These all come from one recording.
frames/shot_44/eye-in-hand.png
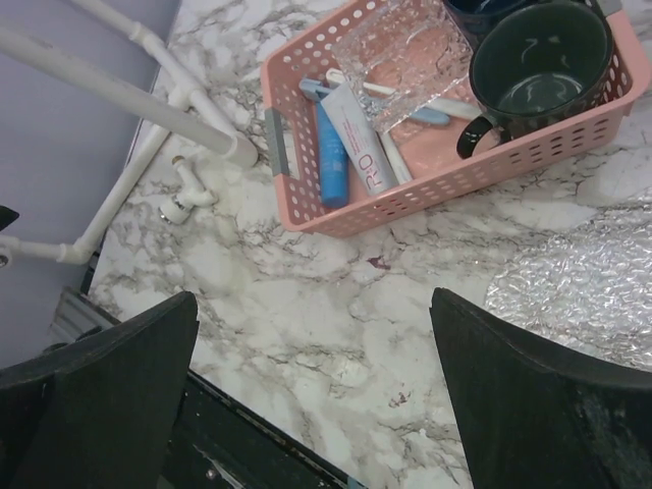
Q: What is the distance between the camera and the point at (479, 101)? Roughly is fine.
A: About 293 millimetres
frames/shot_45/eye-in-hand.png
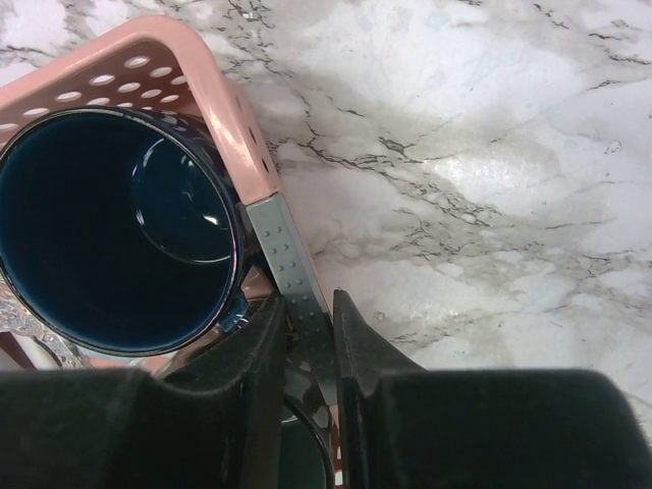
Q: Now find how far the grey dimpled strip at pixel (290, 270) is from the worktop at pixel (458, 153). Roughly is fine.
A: About 114 millimetres
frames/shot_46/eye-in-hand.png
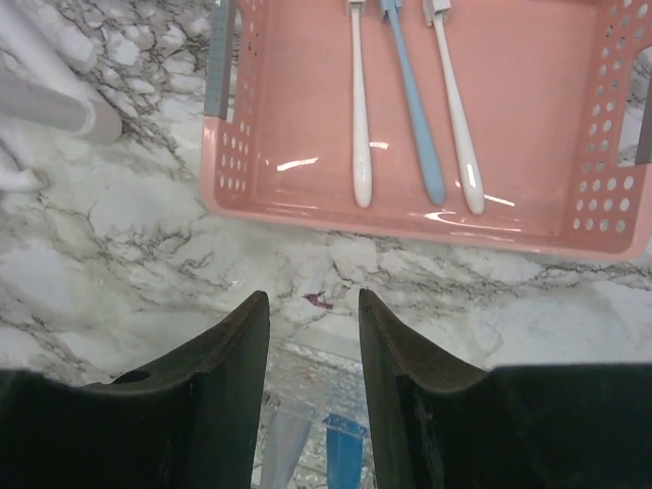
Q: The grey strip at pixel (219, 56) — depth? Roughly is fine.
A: About 257 millimetres
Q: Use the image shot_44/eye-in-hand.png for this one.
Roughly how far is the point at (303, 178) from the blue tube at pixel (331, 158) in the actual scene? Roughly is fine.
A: About 40 millimetres
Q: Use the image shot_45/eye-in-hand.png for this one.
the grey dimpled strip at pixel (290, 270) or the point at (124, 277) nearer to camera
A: The grey dimpled strip at pixel (290, 270)
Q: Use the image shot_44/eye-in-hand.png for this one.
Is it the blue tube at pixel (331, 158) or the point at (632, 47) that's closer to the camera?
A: The point at (632, 47)
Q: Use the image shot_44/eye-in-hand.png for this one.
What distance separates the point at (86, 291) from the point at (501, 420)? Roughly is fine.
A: About 803 millimetres
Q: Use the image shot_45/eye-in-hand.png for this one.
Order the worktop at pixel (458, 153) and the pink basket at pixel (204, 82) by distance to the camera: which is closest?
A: The pink basket
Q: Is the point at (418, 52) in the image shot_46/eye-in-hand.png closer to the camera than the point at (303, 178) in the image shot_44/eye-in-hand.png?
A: Yes
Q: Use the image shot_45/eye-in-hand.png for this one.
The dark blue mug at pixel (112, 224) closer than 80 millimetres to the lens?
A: No
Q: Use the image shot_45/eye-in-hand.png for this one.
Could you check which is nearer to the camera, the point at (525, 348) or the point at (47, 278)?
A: The point at (47, 278)
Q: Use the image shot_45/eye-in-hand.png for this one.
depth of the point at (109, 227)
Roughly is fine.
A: About 185 millimetres
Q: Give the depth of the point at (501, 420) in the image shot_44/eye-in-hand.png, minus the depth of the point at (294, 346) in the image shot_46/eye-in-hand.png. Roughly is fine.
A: -270 millimetres
